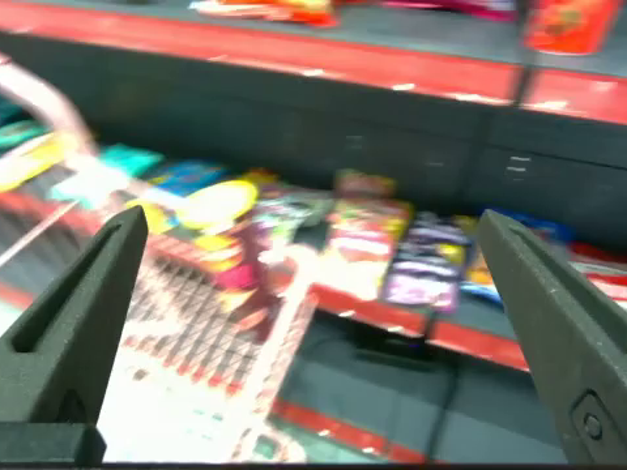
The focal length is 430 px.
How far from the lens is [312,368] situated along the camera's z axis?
1050 mm

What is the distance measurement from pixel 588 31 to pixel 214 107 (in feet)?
2.271

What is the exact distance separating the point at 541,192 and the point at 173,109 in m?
0.802

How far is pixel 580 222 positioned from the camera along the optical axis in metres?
0.856

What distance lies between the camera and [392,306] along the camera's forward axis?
71.1 cm

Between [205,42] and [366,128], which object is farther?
[366,128]

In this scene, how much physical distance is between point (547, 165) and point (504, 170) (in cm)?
7.1

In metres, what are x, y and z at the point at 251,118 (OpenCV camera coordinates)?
(-0.136, -0.256, 0.918)

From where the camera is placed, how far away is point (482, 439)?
0.974 m

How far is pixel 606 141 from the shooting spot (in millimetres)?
748

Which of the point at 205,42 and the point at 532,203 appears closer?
the point at 205,42

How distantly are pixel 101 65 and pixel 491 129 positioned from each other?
0.851 m

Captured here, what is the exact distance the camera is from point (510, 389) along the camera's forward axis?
105.2 cm

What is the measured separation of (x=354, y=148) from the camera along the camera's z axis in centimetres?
89.2

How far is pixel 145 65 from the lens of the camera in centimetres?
90.8

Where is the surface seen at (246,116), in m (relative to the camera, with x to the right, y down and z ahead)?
(-0.148, -0.260, 0.919)

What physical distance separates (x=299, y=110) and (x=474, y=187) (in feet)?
1.269

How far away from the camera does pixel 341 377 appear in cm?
104.2

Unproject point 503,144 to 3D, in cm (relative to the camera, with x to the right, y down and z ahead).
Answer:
(34.7, -16.7, 80.0)

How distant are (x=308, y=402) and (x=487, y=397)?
431mm

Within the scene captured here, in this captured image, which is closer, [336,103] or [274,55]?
[274,55]
